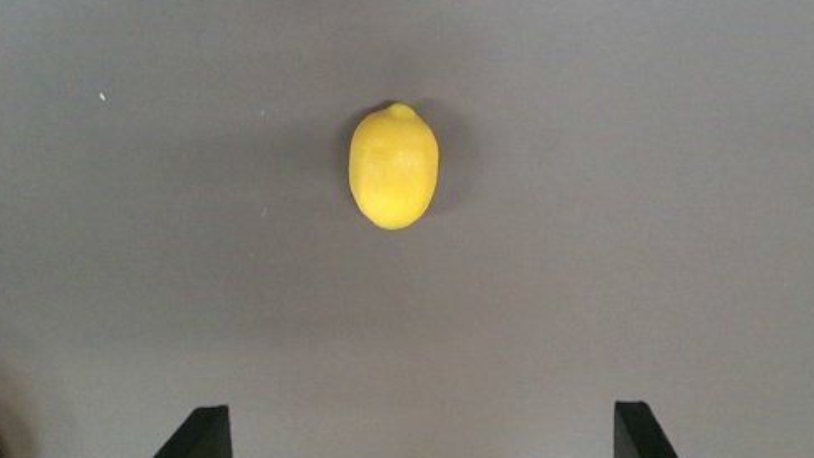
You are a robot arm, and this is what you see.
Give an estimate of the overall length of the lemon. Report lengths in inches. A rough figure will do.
around 4 inches
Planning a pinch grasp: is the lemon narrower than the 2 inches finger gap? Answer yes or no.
no
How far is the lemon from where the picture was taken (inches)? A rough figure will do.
around 18 inches
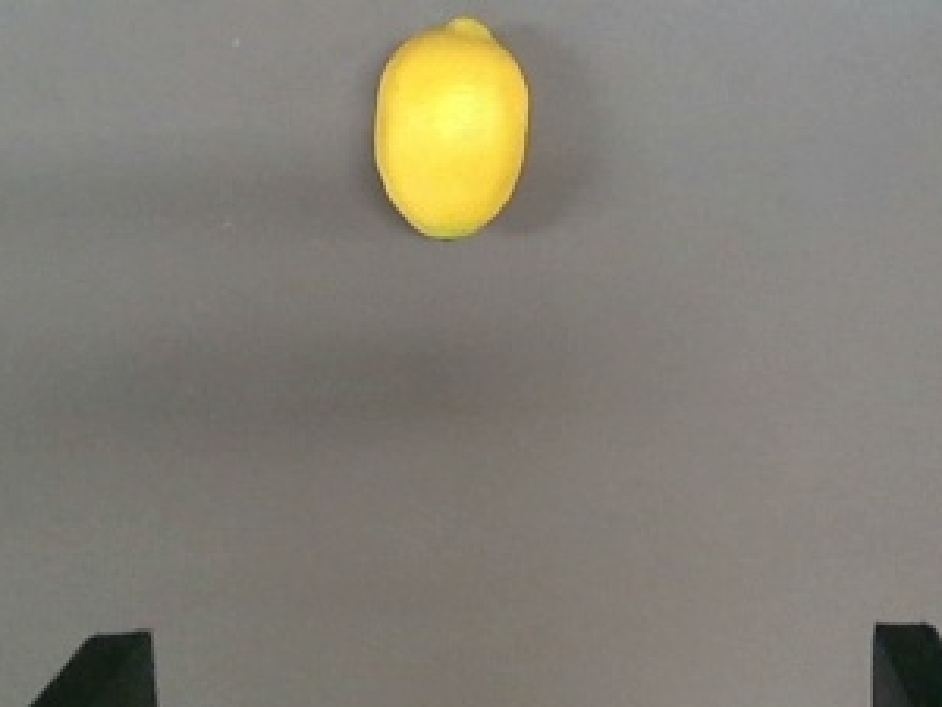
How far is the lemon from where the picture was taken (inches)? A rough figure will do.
around 19 inches
